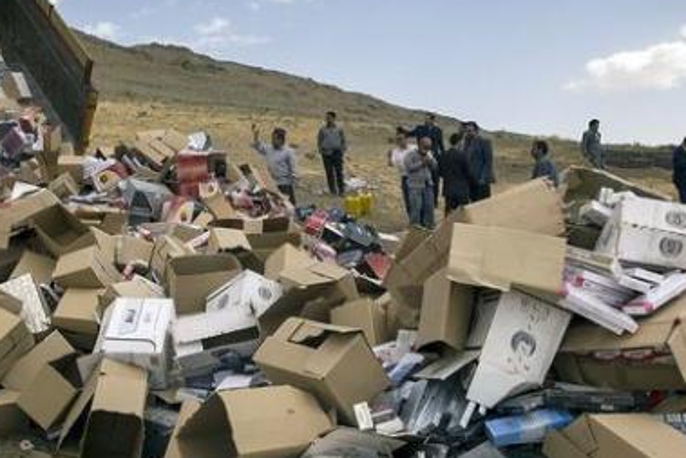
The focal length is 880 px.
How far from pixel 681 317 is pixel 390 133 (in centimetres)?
1831

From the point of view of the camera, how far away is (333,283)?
14.8 feet

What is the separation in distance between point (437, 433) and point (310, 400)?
50 centimetres

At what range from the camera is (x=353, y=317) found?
14.0 ft

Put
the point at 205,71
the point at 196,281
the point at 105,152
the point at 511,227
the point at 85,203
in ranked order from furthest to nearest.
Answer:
the point at 205,71
the point at 105,152
the point at 85,203
the point at 196,281
the point at 511,227

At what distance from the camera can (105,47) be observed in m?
34.2

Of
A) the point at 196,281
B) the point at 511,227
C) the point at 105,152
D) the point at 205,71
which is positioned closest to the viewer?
the point at 511,227

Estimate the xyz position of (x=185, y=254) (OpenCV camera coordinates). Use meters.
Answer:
(-0.93, 0.15, 5.19)

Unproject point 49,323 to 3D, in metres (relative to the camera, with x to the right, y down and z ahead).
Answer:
(-1.58, 0.51, 4.68)

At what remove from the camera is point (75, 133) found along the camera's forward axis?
8292 millimetres

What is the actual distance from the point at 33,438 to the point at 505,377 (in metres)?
2.38

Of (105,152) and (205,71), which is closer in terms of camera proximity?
(105,152)

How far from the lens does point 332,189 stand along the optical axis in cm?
1156

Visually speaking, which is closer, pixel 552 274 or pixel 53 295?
pixel 552 274

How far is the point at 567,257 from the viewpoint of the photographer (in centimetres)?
356

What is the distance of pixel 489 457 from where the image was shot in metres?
2.96

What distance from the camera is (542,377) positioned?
10.8 feet

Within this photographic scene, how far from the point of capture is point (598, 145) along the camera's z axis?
11.6m

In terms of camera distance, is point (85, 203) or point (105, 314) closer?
point (105, 314)

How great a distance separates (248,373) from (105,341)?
71cm

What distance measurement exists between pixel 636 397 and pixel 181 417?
1833mm

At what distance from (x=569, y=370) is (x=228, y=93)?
25.8 metres

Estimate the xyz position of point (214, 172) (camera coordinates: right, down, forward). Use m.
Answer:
(-1.13, -0.49, 7.75)
